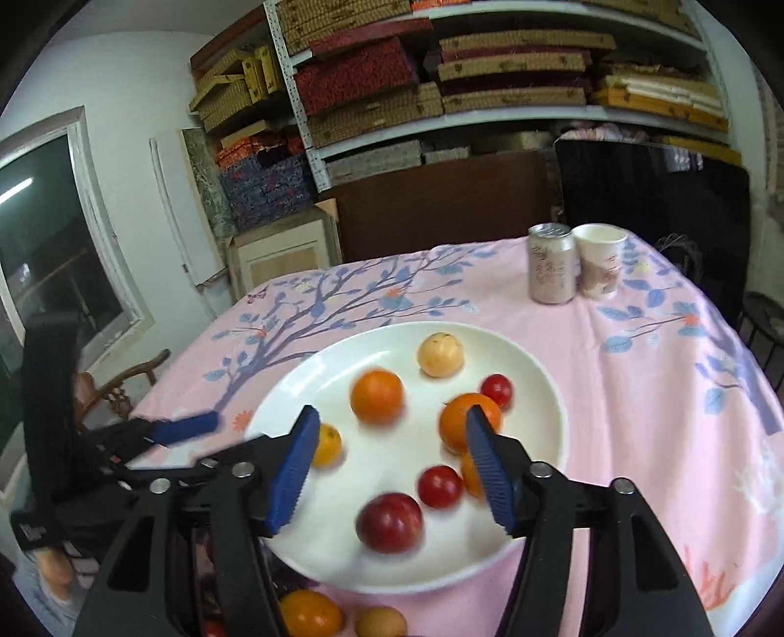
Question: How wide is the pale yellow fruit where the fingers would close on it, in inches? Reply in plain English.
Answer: The pale yellow fruit: about 1.7 in.

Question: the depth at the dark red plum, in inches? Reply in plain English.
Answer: Its depth is about 5.6 in.

